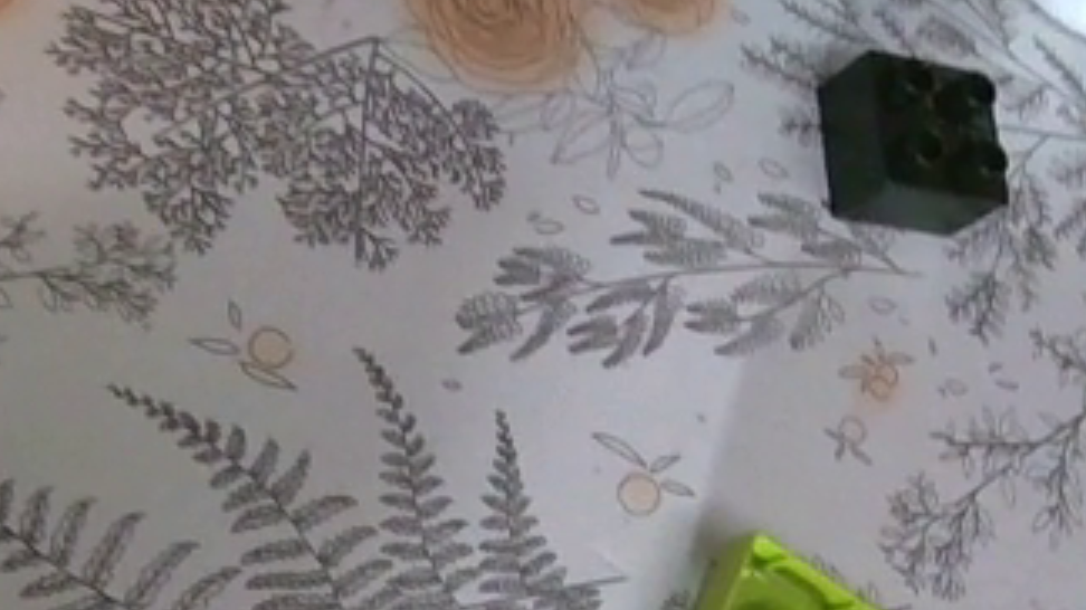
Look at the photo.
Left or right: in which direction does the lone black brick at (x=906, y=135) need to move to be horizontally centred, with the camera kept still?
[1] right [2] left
2

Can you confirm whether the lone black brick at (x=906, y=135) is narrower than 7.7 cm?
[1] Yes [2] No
1

